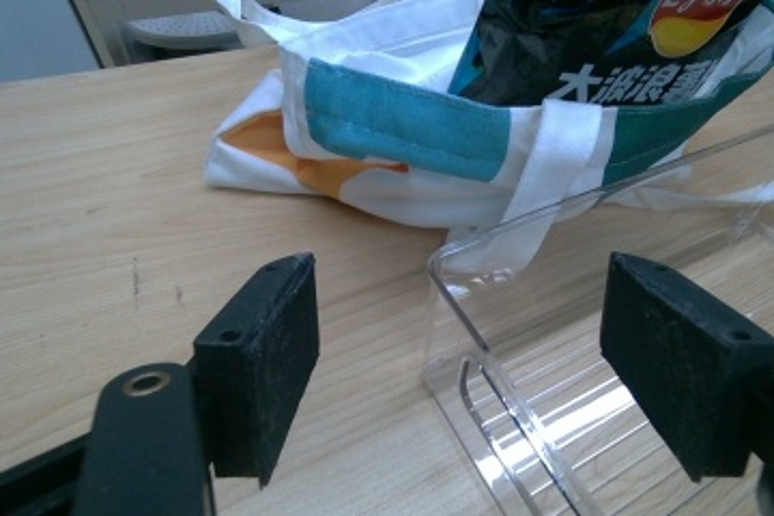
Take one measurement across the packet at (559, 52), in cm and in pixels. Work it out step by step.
Physical size ≈ 12.5 cm
Endpoints: (465, 52), (723, 52)
Size in pixels = 723 − 465 = 258 px
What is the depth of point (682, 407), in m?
0.076
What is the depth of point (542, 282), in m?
0.267
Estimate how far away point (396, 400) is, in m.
0.215
